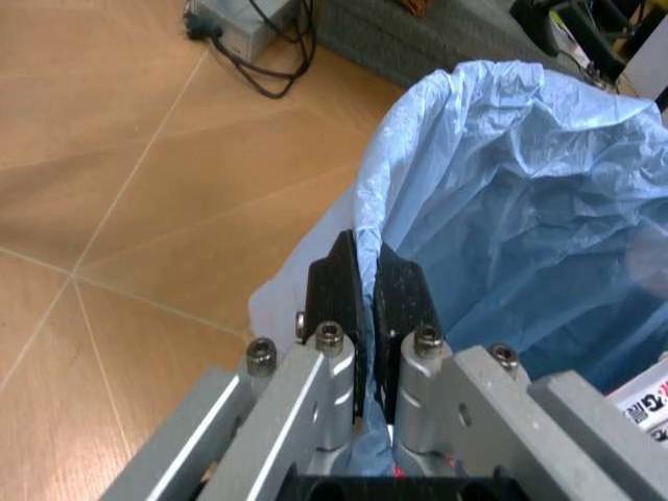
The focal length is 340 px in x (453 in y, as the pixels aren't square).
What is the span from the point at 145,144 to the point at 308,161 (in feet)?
0.80

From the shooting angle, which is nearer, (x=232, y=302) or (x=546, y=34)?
(x=232, y=302)

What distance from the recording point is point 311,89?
0.67m

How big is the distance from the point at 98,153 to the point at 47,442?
0.907ft

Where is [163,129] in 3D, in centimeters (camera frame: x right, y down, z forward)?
(-24.9, -13.7, 49.8)

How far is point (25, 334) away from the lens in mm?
323

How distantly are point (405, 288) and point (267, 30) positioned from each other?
0.68m

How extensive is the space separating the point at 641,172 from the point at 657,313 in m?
0.07

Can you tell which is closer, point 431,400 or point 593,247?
point 431,400

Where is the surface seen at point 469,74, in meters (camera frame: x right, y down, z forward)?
(0.054, -0.052, 0.131)

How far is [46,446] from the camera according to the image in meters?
0.29

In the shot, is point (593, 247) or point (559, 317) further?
point (559, 317)

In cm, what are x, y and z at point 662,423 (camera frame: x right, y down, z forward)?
(14.5, 5.6, 14.6)

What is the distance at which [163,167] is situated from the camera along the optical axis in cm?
46.7

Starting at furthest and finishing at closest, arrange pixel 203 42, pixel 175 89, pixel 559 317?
pixel 203 42, pixel 175 89, pixel 559 317

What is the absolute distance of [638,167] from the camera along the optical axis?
153 millimetres

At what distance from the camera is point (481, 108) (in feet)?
0.46

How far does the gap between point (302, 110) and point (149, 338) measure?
406 millimetres

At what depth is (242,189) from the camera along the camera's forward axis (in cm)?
49.4

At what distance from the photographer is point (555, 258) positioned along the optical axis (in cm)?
18.9

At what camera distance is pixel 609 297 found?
187 millimetres

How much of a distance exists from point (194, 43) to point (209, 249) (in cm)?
35.9

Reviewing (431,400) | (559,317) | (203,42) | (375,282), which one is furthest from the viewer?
(203,42)
